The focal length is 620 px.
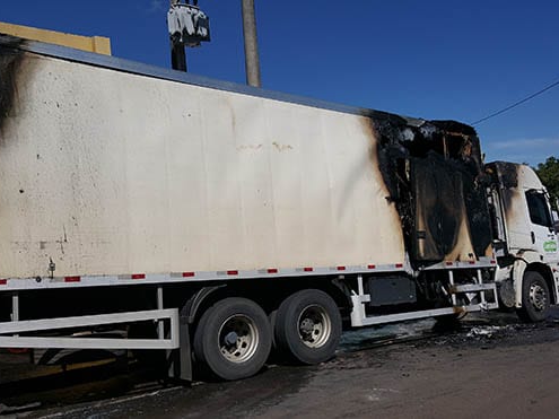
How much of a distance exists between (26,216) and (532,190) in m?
9.80

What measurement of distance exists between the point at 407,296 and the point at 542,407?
13.3ft

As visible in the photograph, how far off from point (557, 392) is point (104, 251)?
4833mm

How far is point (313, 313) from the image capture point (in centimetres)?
844

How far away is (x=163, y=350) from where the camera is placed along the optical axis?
25.0 feet

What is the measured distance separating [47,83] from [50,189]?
110 centimetres

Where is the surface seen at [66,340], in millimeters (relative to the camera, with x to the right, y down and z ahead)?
(-2139, 1313, 6248)

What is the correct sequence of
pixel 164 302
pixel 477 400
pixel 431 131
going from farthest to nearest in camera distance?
pixel 431 131
pixel 164 302
pixel 477 400

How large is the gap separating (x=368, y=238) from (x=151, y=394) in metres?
3.79

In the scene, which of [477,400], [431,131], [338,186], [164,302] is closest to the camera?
[477,400]

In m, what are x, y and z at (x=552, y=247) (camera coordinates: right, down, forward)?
(5.52, 0.78, 12.54)

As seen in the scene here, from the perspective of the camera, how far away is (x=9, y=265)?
5.89 m

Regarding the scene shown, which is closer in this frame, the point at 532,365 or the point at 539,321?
the point at 532,365

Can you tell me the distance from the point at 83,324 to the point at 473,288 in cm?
686

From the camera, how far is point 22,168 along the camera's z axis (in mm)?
6079

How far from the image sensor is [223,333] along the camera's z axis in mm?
7450

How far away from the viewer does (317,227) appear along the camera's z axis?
8419 mm

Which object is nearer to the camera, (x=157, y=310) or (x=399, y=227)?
(x=157, y=310)

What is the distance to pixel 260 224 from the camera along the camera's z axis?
7842 millimetres

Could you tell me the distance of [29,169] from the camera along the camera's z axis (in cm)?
613

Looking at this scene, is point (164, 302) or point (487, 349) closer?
point (164, 302)

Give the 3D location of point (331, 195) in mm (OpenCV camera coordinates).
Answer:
(725, -189, 8667)

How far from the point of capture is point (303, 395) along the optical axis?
656cm
